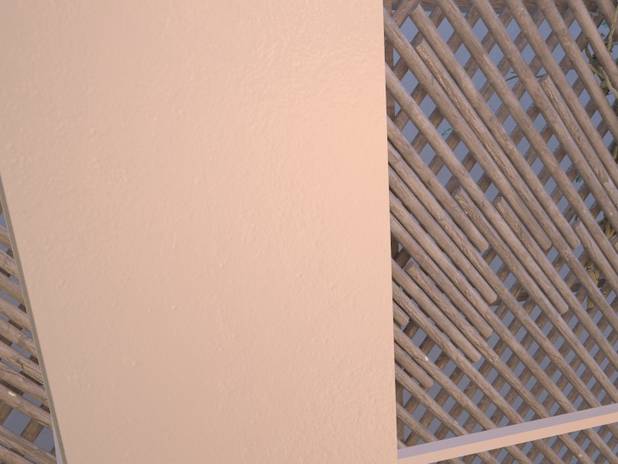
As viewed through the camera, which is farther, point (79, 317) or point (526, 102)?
point (526, 102)

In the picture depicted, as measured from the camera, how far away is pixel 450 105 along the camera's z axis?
203 cm

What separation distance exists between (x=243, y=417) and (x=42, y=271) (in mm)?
96

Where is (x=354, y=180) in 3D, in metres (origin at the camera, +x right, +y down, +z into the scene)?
(0.02, -0.02, 0.31)

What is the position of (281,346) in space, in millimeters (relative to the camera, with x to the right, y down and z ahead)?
(-12, 46, 302)

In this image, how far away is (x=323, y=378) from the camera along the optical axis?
0.31 metres

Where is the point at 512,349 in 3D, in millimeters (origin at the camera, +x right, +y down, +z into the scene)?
(630, 344, 2178)

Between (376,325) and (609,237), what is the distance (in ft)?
7.44

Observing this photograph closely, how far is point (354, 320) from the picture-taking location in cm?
31

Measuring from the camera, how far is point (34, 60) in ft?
0.89

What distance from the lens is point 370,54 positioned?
0.31m

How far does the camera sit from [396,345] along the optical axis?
198 centimetres

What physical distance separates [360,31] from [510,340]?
1982mm

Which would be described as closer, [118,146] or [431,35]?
[118,146]

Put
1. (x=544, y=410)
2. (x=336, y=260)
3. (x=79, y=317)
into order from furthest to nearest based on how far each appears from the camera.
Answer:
(x=544, y=410) → (x=336, y=260) → (x=79, y=317)

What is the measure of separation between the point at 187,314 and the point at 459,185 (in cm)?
191

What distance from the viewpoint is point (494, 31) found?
210 centimetres

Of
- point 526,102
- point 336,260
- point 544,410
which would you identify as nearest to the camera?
point 336,260

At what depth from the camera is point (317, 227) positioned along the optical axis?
31cm

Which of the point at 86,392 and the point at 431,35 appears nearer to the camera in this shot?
the point at 86,392

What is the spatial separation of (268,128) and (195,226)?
0.05 m

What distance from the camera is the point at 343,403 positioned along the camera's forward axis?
0.31m

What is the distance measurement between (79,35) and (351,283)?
131mm
